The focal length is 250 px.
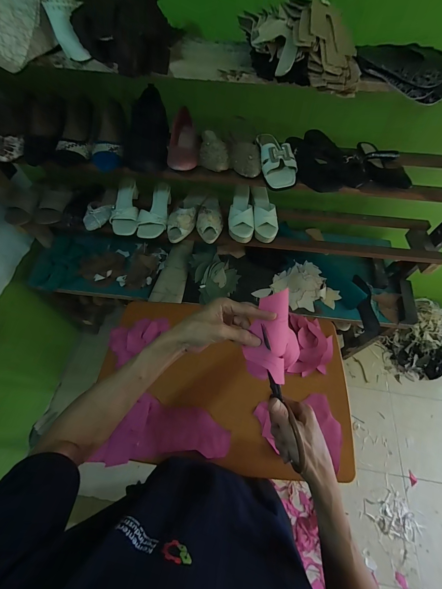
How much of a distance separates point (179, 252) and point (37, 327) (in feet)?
2.38

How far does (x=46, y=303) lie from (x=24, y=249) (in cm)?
24.0

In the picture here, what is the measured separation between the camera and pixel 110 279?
3.456 feet

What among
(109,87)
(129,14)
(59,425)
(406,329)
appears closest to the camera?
(59,425)

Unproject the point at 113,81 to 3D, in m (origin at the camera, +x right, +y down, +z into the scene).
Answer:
(-0.285, -0.566, 0.676)

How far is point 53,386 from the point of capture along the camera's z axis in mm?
1268

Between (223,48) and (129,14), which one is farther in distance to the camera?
(223,48)

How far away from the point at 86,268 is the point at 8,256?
261 mm

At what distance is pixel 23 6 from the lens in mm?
411

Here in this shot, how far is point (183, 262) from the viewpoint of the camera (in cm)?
99.0

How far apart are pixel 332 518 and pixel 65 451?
351 mm

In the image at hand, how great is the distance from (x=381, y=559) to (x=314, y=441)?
1308mm

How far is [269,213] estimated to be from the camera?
81.5 cm

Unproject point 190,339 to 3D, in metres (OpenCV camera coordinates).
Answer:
(-0.045, 0.066, 0.372)

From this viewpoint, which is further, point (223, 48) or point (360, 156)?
point (360, 156)

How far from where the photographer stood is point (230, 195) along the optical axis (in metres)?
0.91

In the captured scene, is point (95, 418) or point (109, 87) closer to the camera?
point (95, 418)

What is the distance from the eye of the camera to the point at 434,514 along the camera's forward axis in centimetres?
114.0

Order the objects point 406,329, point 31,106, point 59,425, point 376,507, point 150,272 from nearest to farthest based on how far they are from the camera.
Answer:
point 59,425 < point 31,106 < point 150,272 < point 376,507 < point 406,329

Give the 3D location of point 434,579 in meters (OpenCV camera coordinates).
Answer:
(0.875, 1.169, 1.044)

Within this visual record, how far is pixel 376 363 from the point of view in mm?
1467

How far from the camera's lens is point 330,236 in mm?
1195

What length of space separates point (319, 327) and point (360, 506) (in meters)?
0.98
